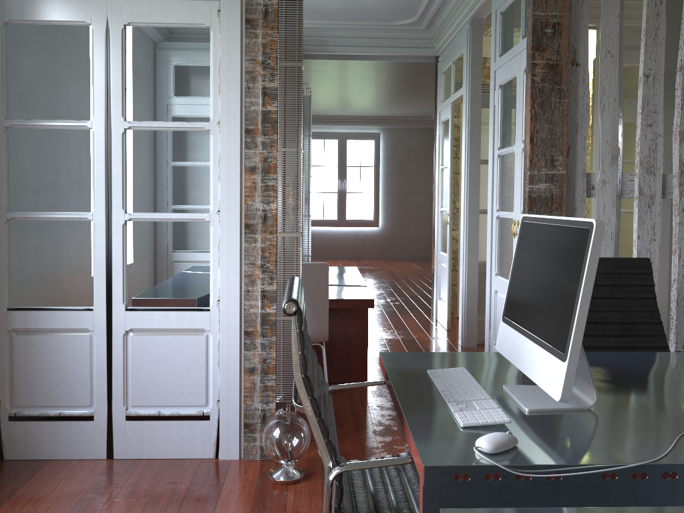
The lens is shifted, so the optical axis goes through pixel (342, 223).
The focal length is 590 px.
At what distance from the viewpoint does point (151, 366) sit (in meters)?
2.84

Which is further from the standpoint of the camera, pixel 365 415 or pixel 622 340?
pixel 365 415

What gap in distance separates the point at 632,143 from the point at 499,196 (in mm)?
4549

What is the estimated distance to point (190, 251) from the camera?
283 centimetres

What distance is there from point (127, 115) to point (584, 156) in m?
2.16

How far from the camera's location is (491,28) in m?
4.26

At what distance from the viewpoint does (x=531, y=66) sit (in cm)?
272

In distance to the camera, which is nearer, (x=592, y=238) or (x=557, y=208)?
(x=592, y=238)

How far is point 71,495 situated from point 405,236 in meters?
10.4

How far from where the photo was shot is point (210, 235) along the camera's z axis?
111 inches

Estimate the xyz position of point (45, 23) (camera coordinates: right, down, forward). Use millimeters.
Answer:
(-1381, -932, 2752)

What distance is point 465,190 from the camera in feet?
16.5

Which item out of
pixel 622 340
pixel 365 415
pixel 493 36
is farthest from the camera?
pixel 493 36

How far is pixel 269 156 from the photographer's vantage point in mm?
2784

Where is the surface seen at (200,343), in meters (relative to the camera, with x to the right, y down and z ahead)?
(-0.68, 0.57, 2.84)

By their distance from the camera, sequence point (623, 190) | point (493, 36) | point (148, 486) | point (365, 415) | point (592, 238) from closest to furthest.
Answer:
point (592, 238) < point (148, 486) < point (623, 190) < point (365, 415) < point (493, 36)

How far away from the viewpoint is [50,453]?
2.82 m

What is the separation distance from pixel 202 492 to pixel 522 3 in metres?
3.25

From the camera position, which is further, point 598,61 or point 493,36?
point 598,61

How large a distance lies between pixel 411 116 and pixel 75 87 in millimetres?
10023

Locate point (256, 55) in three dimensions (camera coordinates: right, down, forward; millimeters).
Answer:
(-401, -783, 2761)

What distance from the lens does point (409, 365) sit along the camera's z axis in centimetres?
187

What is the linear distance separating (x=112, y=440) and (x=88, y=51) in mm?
1847
